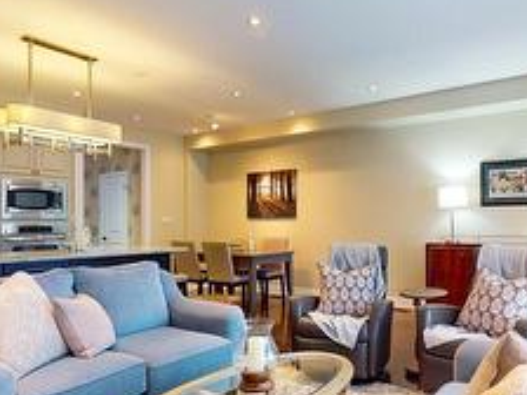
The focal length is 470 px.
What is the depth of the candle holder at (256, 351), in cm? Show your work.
Endpoints: (262, 318), (256, 392)
Real span: about 32.2 cm
Apparent span = sqrt((262 - 256)^2 + (392 - 318)^2) = 74 px
Depth = focal length * real span / apparent span = 470 * 32.2 / 74 = 204.5 cm
